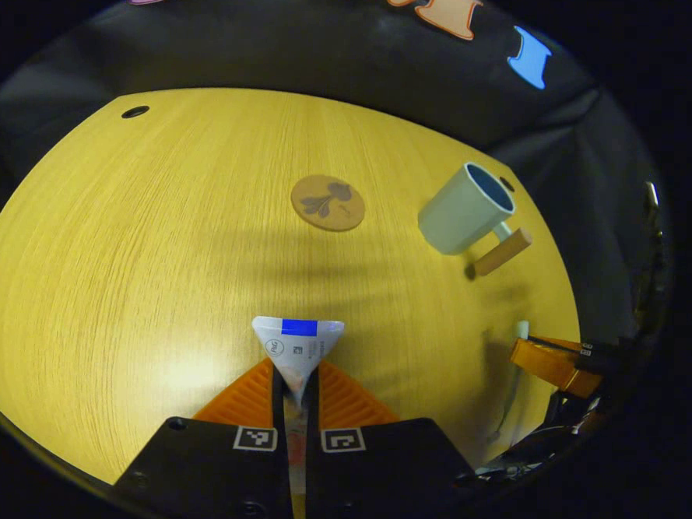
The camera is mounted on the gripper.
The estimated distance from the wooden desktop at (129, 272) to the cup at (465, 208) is 12 inches.
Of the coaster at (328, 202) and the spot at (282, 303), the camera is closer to the spot at (282, 303).
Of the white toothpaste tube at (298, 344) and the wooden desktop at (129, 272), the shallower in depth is the white toothpaste tube.
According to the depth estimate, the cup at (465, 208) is 9 inches from the camera.
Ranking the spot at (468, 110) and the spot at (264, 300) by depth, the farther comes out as the spot at (468, 110).
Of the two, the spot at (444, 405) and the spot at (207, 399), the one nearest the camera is the spot at (207, 399).
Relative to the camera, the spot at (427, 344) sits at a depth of 9 inches.
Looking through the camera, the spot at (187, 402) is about 5 inches away.
